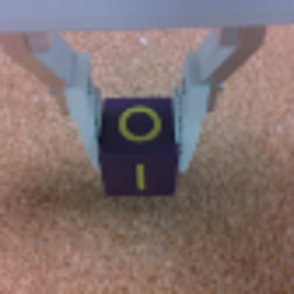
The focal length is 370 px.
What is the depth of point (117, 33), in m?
0.309
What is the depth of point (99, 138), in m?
0.163
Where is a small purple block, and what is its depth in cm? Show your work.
Pixel: (138, 155)
Edge pixels: (103, 147), (176, 147)
Size in pixels = 176 − 103 = 73 px
True size ≈ 3.2 cm
Distance = focal length × true size / size in pixels = 370 × 3.2 / 73 = 16.2 cm
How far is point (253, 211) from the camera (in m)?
0.203
